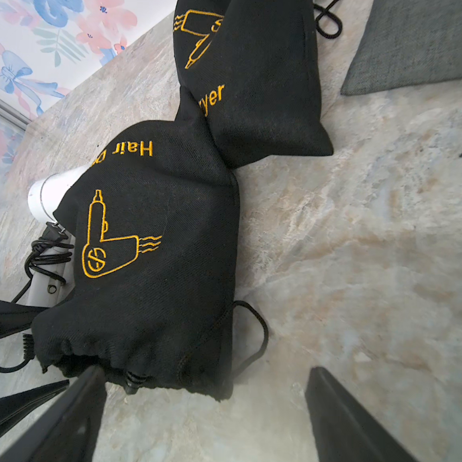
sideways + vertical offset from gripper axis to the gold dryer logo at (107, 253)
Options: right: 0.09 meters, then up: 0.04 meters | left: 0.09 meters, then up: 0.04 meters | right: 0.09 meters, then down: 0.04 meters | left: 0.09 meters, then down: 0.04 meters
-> left: 0.09 meters, then down: 0.04 meters
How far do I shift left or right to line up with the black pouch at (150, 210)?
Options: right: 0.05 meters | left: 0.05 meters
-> left: 0.05 meters
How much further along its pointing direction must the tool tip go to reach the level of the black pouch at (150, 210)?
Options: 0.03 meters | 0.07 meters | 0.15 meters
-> 0.15 meters
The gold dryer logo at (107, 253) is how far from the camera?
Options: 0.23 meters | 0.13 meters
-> 0.23 meters
